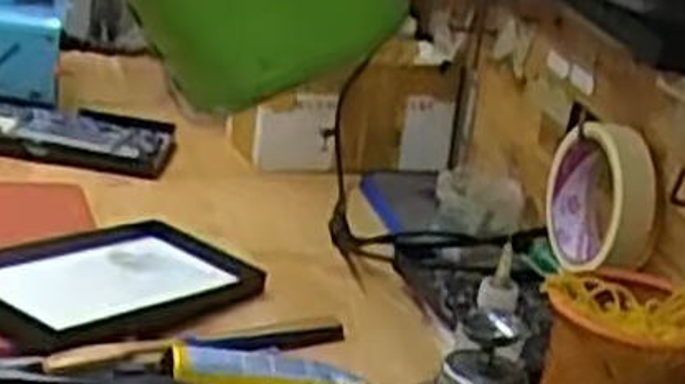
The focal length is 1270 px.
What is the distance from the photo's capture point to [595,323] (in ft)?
1.957

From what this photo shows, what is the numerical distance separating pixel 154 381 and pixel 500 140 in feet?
1.381

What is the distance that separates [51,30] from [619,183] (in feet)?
1.431

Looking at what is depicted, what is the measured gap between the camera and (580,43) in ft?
2.588

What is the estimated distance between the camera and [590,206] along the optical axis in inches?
30.66

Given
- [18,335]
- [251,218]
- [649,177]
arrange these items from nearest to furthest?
1. [18,335]
2. [649,177]
3. [251,218]

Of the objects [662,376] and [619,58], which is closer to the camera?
[662,376]

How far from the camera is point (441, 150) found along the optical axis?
103.5cm

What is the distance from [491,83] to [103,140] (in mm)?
290

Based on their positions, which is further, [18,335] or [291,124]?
[291,124]

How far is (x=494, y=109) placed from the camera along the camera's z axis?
94.9 centimetres

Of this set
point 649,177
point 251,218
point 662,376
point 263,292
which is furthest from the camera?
point 251,218

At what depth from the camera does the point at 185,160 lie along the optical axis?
102.1cm

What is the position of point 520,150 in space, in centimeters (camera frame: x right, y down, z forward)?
(12.9, -3.0, 92.3)

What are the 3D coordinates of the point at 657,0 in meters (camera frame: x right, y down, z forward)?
(0.152, -0.092, 0.611)

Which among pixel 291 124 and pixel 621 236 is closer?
pixel 621 236

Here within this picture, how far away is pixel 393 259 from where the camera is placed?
32.18 inches

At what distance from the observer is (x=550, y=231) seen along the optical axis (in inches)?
31.39

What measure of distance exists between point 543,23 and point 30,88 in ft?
1.307

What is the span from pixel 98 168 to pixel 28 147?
5.1 cm

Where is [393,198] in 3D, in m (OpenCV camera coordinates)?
(0.040, 0.005, 0.986)

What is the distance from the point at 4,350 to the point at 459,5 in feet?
1.569

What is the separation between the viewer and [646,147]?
2.378 feet
